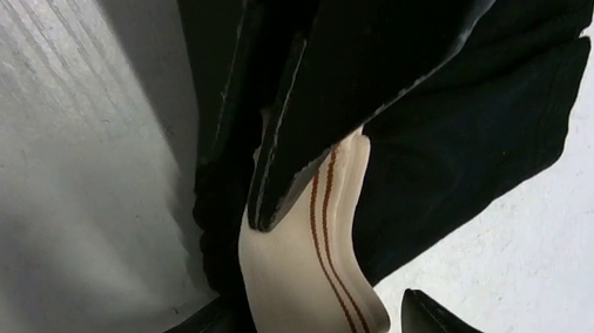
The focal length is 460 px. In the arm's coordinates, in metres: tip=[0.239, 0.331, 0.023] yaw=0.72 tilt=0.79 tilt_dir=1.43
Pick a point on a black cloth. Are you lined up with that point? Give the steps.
Black cloth: at (484, 124)
Spot straight below the gripper: (314, 289)
Offset right in the image ≈ 0.089 m
Offset up in the image ≈ 0.044 m
Image right, in the arm's axes = (cos(yaw), sin(yaw)) = (cos(0.72), sin(0.72)) = (0.752, 0.659)
Image up, in the arm's axes = (-sin(yaw), cos(yaw)) = (-0.659, 0.752)
Move = offset right · image right + offset up · image up = 0.089 · (0.752, 0.659) + 0.044 · (-0.659, 0.752) = (0.038, 0.092) m
New position = tip + move = (0.239, 0.331) + (0.038, 0.092) = (0.277, 0.423) m
Distance to move = √(0.038² + 0.092²) = 0.100 m
Lined up (within 0.02 m)? 0.100 ≥ 0.02, so no
